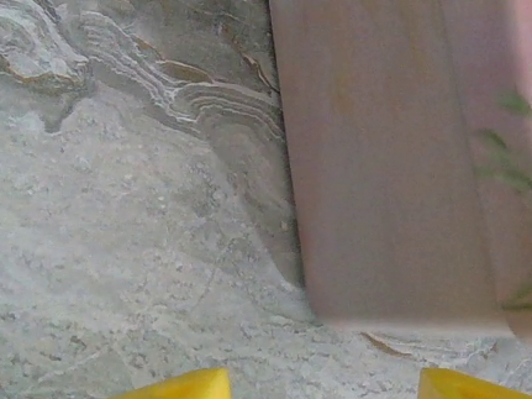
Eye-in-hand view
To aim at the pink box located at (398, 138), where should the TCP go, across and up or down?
Right by 0.7 inches, up by 1.5 inches.
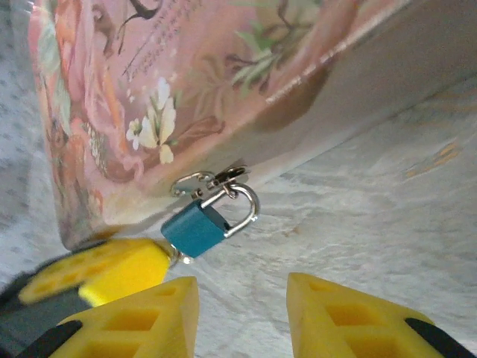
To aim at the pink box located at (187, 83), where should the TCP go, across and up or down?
Left by 0.7 inches, up by 2.3 inches.
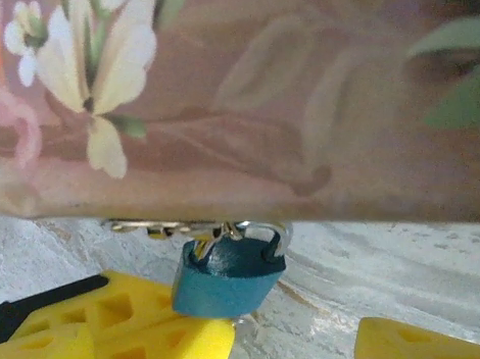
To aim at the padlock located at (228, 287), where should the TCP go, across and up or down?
Right by 0.0 inches, up by 0.3 inches.
